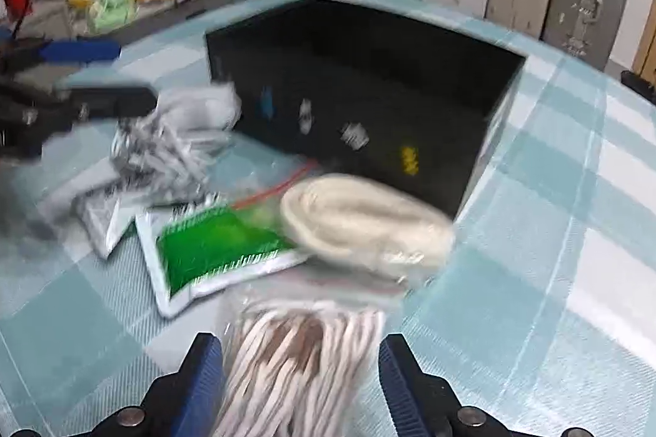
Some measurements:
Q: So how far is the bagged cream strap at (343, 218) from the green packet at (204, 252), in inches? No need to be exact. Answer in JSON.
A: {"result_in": 3}
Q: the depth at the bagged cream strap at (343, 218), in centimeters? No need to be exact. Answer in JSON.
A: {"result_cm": 18}
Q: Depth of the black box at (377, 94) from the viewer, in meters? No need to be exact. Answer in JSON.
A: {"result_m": 0.17}
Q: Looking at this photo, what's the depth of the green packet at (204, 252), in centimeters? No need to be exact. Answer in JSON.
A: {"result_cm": 18}
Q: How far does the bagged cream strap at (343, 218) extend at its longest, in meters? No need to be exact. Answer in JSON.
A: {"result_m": 0.08}
